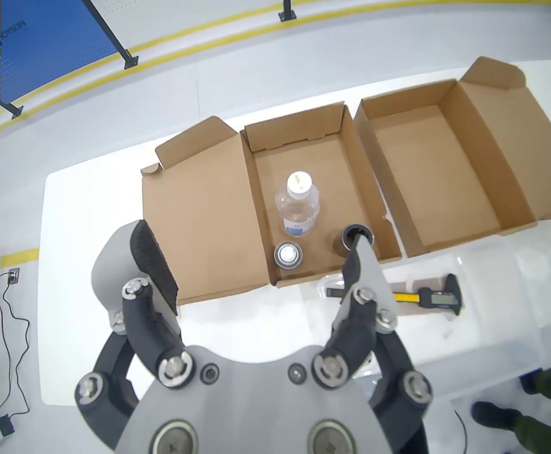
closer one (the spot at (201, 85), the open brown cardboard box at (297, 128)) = the open brown cardboard box at (297, 128)
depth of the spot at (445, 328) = 34.5 centimetres
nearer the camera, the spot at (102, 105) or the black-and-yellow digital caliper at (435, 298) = the black-and-yellow digital caliper at (435, 298)
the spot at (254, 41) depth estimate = 168.3 centimetres
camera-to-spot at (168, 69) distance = 172.7 centimetres
